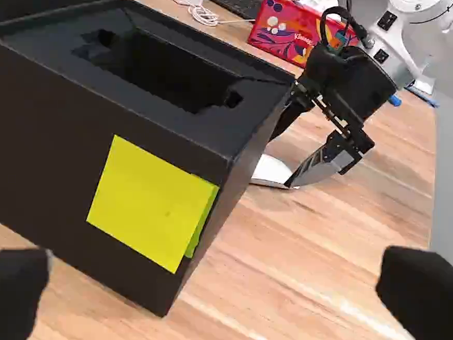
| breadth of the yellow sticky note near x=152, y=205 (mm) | 80 |
